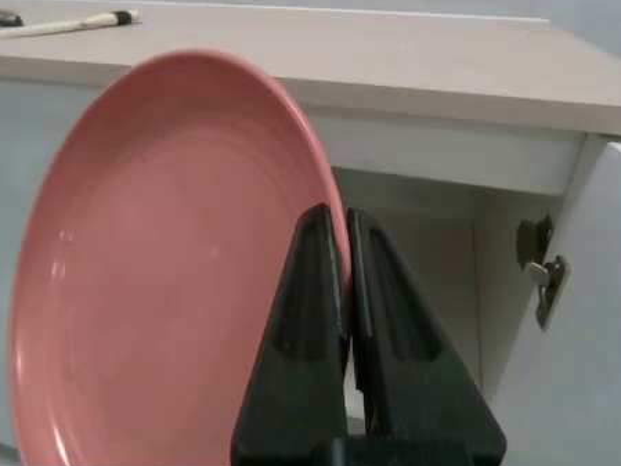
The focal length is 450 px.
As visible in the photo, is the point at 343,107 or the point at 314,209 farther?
the point at 343,107

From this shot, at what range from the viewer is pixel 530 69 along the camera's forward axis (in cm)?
35.7

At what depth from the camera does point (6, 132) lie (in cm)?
42.1

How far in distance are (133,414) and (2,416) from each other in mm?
752

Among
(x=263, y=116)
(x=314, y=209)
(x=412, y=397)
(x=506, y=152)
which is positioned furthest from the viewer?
(x=506, y=152)

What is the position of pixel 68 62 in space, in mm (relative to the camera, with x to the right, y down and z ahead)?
(-192, -135, 356)

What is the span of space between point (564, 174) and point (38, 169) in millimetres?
453

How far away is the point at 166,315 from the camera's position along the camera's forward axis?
0.18 metres

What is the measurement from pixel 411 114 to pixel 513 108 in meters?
0.07

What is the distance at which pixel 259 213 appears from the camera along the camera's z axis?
15.6cm

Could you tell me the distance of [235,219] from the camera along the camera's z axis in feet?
0.53

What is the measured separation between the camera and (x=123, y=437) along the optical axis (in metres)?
0.17

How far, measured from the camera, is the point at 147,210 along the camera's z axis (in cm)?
18.8

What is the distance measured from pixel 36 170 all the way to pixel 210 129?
1.151ft

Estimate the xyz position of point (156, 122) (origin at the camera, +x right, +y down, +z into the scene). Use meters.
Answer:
(-0.062, -0.045, 0.183)

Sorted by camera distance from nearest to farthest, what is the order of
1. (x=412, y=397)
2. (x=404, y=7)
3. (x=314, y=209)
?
(x=412, y=397) < (x=314, y=209) < (x=404, y=7)

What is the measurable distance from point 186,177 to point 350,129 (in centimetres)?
17.9

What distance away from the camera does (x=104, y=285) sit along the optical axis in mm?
193

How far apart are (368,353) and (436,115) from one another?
0.811 feet

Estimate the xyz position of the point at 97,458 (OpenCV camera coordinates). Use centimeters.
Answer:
(-8.0, 8.5, 16.8)

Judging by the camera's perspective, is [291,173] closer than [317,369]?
No

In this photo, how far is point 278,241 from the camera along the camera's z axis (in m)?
0.15

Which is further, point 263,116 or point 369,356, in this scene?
point 263,116
